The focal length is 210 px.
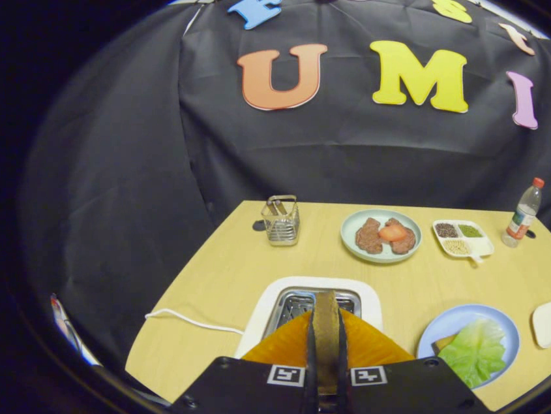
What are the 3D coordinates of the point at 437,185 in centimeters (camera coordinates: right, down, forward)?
(58.1, -10.2, 59.6)

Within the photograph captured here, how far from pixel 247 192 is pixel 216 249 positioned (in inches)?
14.36

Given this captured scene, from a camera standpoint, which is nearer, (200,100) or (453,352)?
(453,352)

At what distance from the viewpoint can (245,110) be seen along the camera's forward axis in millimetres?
683

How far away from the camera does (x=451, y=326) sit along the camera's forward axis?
19.0cm

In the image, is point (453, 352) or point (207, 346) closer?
point (453, 352)

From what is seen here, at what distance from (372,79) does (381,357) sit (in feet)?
2.521

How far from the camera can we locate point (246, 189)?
84.6 centimetres

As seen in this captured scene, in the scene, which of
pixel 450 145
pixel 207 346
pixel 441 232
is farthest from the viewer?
pixel 450 145

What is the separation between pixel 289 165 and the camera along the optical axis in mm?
744

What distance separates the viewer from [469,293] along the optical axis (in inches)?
9.46

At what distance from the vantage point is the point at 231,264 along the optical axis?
0.474m

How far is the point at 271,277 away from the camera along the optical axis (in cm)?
41.7

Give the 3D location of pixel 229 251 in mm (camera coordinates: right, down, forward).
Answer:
(-123, 125, 524)

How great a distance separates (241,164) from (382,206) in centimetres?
54.4

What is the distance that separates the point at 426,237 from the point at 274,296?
1.517 feet

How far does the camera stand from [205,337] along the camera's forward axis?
28.5 centimetres

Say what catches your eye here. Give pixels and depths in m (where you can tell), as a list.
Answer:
- small white dish (550, 323)
- toaster (316, 302)
- wire rack (282, 221)
- divided tray (463, 238): 0.369 m
- bottle (524, 214)
- white cord (192, 320)
